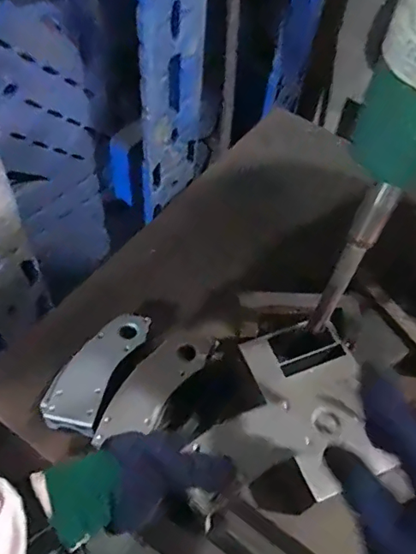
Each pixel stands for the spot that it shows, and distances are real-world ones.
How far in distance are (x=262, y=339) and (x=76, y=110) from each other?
1.968ft

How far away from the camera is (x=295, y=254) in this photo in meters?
0.83

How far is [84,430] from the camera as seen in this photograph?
596 mm

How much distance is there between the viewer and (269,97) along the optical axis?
1.24m

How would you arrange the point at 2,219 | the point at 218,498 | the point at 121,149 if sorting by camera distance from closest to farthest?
the point at 218,498, the point at 2,219, the point at 121,149

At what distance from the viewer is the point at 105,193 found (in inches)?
44.21

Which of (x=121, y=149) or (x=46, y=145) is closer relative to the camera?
(x=46, y=145)

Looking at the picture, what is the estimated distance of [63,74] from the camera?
0.87 meters

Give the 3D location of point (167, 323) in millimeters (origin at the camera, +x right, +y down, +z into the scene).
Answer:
(-56, 65, 698)

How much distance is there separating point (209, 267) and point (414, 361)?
1.155 feet

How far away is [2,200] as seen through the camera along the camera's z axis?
0.73 meters

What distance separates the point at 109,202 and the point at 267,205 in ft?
1.44

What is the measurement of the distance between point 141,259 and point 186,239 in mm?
82

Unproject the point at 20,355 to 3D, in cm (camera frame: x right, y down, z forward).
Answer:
(-26.1, 11.0, 70.0)

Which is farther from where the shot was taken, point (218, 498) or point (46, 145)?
point (46, 145)

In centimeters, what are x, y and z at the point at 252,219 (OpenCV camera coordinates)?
(7.5, -9.5, 84.5)

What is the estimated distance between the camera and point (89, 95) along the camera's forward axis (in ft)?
3.06

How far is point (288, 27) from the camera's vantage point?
1.13 meters

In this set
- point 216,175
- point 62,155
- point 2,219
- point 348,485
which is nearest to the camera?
point 348,485

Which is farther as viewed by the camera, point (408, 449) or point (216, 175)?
point (216, 175)

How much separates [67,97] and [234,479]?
0.73m

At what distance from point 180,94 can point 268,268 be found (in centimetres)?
36.1

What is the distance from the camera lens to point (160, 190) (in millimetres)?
1064
